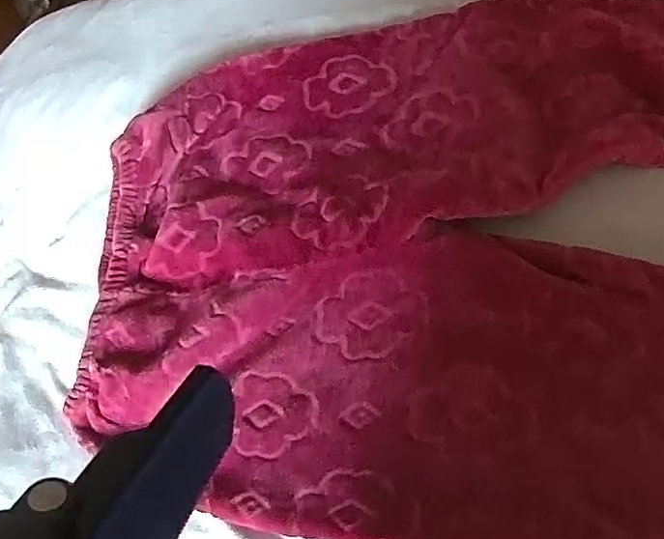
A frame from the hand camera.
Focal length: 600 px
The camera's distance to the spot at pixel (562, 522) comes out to 14 in.
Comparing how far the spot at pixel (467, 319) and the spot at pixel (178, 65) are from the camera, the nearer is the spot at pixel (467, 319).
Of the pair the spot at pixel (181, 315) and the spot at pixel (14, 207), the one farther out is the spot at pixel (14, 207).
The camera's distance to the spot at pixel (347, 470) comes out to 17 in.
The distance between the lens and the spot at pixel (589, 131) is 18 in.
